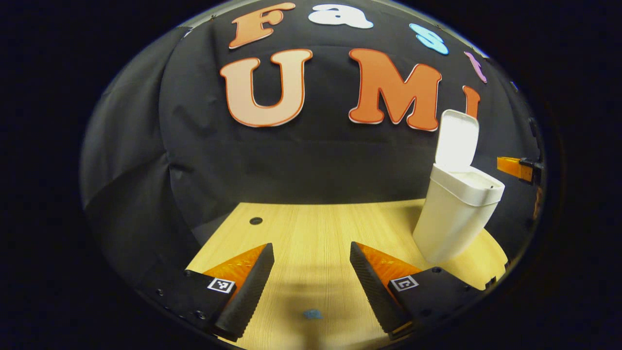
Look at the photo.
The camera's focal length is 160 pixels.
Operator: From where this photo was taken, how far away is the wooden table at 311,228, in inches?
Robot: Roughly 18.3 inches.
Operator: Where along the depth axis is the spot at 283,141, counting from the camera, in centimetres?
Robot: Roughly 48.5 centimetres.
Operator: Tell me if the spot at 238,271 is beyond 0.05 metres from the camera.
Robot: Yes.
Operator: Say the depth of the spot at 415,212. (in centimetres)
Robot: Roughly 50.9 centimetres.
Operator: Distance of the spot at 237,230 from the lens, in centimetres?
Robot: Roughly 44.9 centimetres.
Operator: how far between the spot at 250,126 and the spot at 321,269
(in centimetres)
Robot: Roughly 51.4 centimetres.
